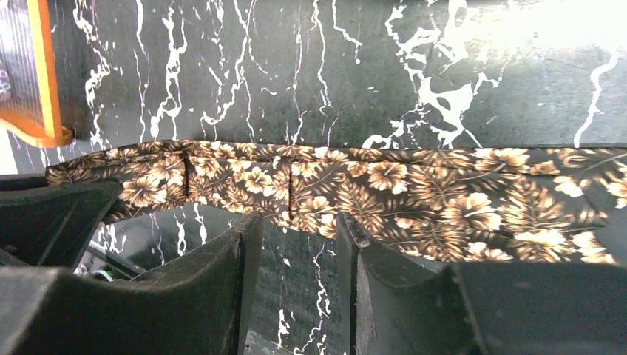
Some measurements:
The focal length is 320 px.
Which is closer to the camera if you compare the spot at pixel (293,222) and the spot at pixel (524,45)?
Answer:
The spot at pixel (524,45)
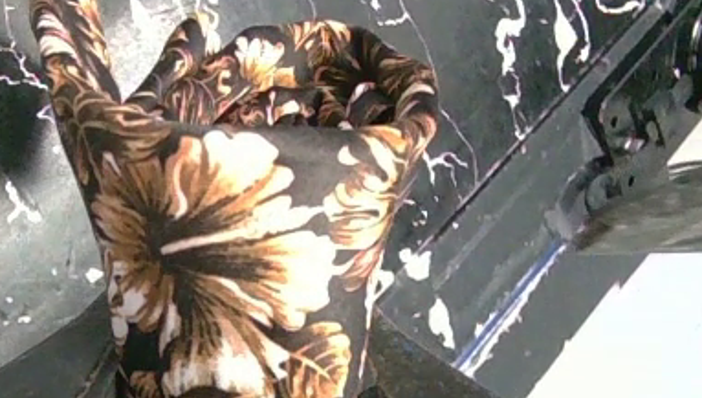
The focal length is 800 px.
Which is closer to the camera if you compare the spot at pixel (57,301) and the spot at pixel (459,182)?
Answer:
The spot at pixel (57,301)
